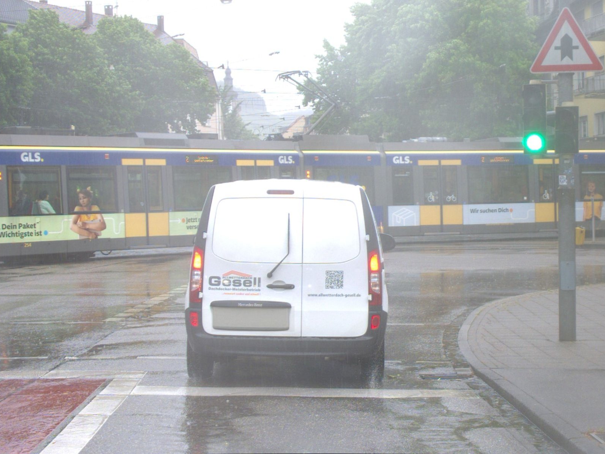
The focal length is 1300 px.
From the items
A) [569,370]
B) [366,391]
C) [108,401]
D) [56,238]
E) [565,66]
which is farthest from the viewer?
[56,238]

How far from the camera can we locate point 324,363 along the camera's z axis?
425 inches

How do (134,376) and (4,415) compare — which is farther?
(134,376)

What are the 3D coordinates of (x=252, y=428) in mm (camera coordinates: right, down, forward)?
(-413, 1635, 10594)

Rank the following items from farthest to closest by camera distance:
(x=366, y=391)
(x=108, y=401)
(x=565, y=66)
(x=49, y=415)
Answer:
(x=565, y=66) → (x=366, y=391) → (x=108, y=401) → (x=49, y=415)

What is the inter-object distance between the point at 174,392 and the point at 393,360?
183 cm

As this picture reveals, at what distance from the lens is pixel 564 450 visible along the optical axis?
8.38 m

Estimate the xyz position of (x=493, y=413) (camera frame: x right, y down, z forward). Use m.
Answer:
(1.45, 1.41, 9.83)

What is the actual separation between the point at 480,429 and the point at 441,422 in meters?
1.00

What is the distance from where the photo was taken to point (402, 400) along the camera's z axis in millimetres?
10556

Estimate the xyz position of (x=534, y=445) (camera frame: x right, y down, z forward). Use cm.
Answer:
(153, 143, 855)

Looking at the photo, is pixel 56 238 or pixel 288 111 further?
pixel 56 238

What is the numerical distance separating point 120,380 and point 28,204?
22182mm

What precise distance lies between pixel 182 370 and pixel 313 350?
1096mm

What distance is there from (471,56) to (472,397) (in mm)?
52021

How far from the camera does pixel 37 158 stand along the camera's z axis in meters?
32.6

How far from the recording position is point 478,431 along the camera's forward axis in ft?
29.9

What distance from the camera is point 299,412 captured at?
990 cm

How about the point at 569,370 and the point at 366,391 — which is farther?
the point at 569,370

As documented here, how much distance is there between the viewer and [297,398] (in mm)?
10666

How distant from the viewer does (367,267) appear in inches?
422

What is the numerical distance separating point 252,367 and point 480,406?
188 cm

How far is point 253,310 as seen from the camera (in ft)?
35.1
